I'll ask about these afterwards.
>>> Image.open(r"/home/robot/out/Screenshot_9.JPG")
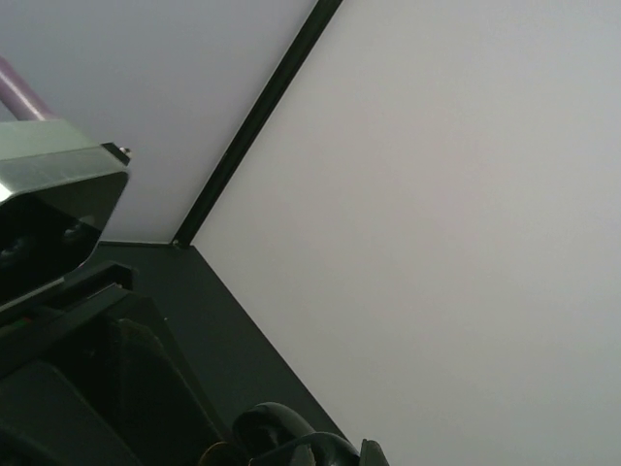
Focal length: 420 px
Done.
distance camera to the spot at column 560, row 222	0.58 metres.
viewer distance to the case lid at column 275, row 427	0.14 metres.
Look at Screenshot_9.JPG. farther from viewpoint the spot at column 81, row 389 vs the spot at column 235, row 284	The spot at column 235, row 284.
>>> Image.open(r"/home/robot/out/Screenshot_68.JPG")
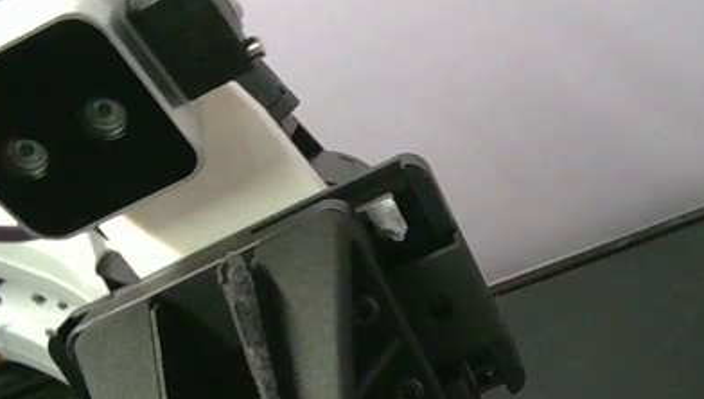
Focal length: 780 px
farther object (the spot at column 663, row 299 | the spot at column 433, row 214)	The spot at column 663, row 299.
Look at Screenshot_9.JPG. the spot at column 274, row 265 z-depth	0.86 metres.
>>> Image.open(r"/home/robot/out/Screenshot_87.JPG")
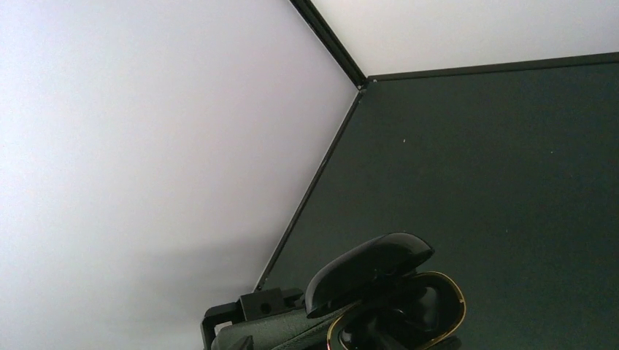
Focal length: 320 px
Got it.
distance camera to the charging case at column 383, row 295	0.12 metres.
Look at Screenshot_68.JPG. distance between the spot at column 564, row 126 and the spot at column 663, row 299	0.17 metres.
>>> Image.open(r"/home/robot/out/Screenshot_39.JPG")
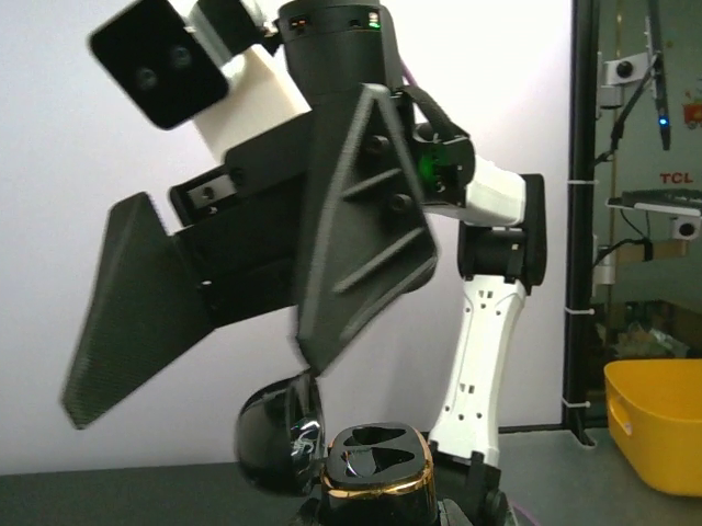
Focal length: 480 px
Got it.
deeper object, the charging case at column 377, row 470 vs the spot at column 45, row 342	The spot at column 45, row 342.
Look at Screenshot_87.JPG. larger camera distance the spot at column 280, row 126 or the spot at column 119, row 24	The spot at column 280, row 126.
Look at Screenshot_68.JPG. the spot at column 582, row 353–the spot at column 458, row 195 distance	0.19 metres.
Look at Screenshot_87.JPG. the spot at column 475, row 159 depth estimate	0.58 metres.
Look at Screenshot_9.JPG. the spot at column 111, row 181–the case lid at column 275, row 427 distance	0.10 metres.
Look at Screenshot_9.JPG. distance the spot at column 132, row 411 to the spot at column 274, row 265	0.72 metres.
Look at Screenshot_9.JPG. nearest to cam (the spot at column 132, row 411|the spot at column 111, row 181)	The spot at column 111, row 181.
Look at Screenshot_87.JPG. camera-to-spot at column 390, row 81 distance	0.84 metres.
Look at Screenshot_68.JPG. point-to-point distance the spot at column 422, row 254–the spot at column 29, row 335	0.35 metres.
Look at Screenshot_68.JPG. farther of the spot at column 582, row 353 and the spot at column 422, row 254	The spot at column 582, row 353.
